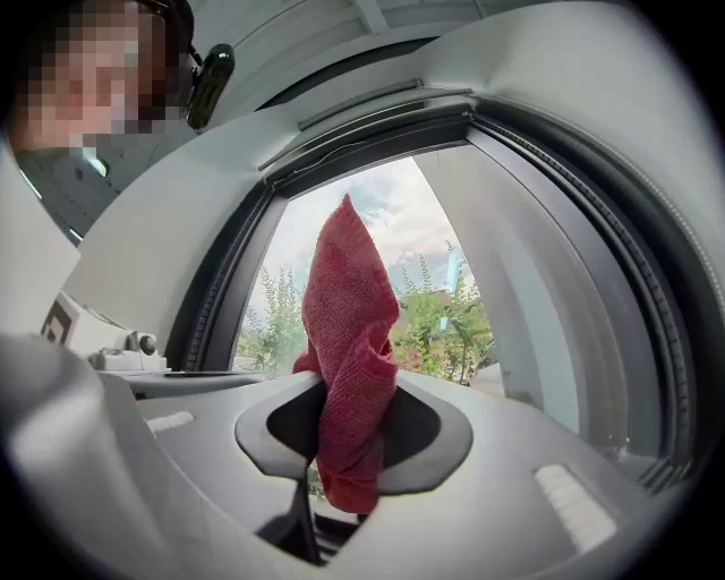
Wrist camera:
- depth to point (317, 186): 54.9 centimetres
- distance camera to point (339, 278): 8.3 centimetres
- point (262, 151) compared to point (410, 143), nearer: Point (410, 143)
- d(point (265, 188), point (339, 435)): 66.5 centimetres
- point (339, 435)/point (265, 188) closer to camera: Point (339, 435)
